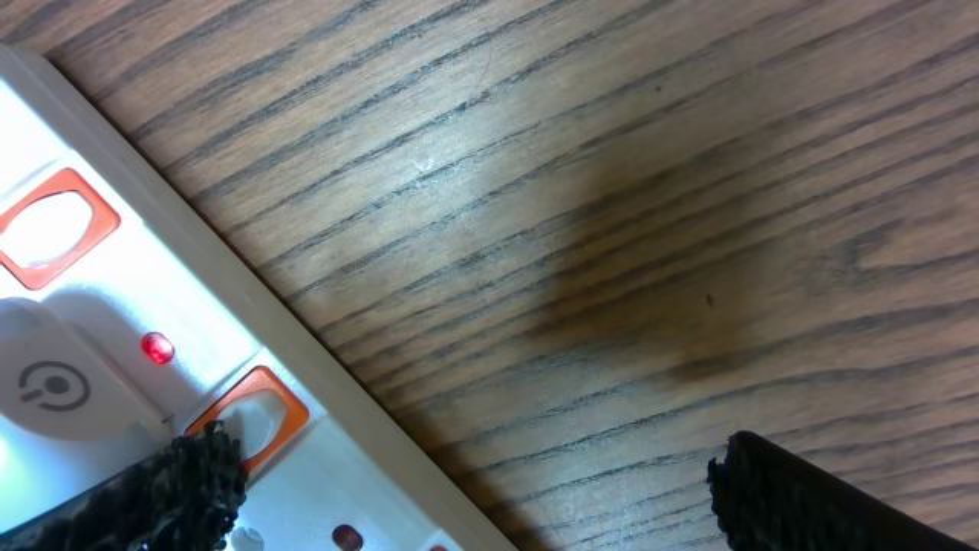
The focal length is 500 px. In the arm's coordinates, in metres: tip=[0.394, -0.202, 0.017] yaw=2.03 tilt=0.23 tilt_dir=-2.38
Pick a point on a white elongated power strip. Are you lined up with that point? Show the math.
White elongated power strip: at (147, 328)
Going straight down, the gripper lands at: (491, 397)
Offset right in the picture ≈ -0.066 m
Offset up in the picture ≈ 0.023 m
Picture right, in the arm's axes = (cos(yaw), sin(yaw)) = (cos(2.03), sin(2.03)) = (-0.443, 0.896)
Picture up, in the arm's axes = (-sin(yaw), cos(yaw)) = (-0.896, -0.443)
Move = offset right × picture right + offset up × picture up = -0.066 × (-0.443, 0.896) + 0.023 × (-0.896, -0.443) = (0.009, -0.069) m
Goal = tip + move = (0.394, -0.202) + (0.009, -0.069) = (0.403, -0.271) m
Distance to move = √(0.009² + (-0.069)²) = 0.070 m
Lined up (within 0.02 m)? 0.070 ≥ 0.02, so no
